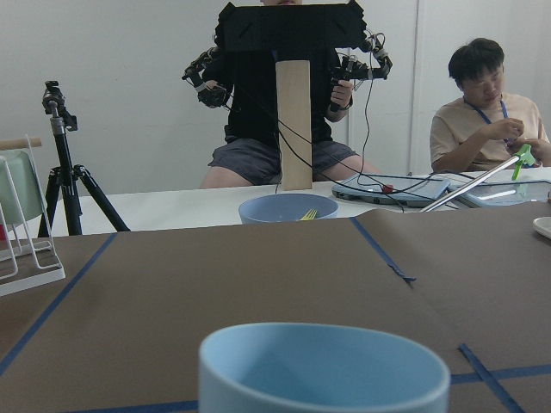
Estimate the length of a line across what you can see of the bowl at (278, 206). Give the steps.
Physical span ≈ 19.7 cm
Opposite edges: (238, 210), (337, 204)
Apparent span = √((337 − 238)² + (210 − 204)²) = 99 px
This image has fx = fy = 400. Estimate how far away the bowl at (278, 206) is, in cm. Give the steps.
Distance = focal length × physical span ÷ apparent span = 400 × 19.7 ÷ 99 = 79.6 cm
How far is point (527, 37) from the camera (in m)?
2.51
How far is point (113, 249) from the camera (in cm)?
59.5
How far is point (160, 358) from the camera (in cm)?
35.3
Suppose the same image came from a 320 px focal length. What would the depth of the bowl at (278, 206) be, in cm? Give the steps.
Distance = focal length × physical span ÷ apparent span = 320 × 19.7 ÷ 99 = 63.7 cm
